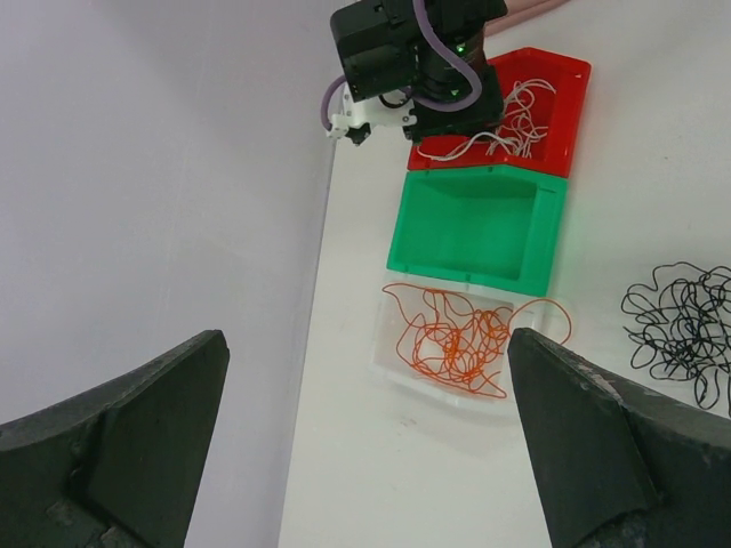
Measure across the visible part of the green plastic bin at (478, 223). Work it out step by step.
True size: about 18.2 cm
Opposite edges: (400, 209), (557, 237)
Size in the image = sqrt((557 - 400)^2 + (237 - 209)^2) = 159 px
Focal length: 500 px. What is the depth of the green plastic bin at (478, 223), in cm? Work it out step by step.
Distance = focal length * true size / size in the image = 500 * 18.2 / 159 = 57.2 cm
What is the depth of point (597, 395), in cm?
9.2
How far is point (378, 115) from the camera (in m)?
0.47
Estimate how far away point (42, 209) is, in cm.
60.2
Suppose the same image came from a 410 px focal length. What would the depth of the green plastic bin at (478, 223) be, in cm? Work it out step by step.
Distance = focal length * true size / size in the image = 410 * 18.2 / 159 = 46.9 cm
